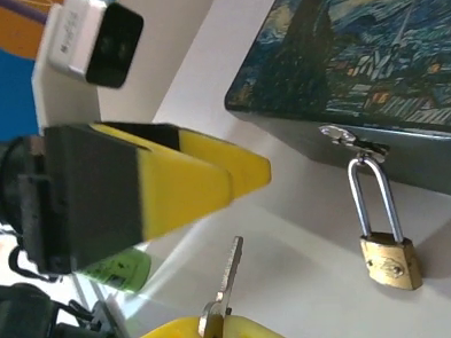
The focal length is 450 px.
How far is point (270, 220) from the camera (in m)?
0.364
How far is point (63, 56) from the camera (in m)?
0.222
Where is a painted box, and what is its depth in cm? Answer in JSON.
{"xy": [419, 32], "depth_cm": 18.8}
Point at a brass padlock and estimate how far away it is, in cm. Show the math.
Location: (390, 257)
Edges: (358, 154), (400, 288)
Apparent size = sqrt((400 - 358)**2 + (288 - 154)**2) = 140 px
Actual size ~ 7.3 cm
Depth = focal length * actual size / apparent size = 450 * 7.3 / 140 = 23.5 cm
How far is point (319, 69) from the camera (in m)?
0.239
